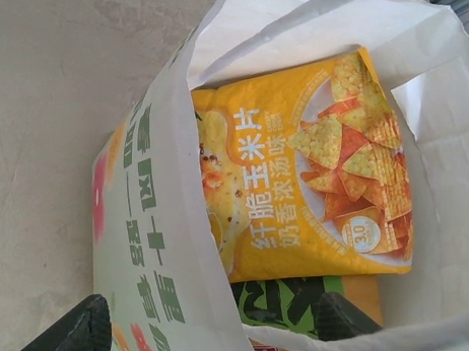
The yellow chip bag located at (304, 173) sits 24.2 cm from the camera.
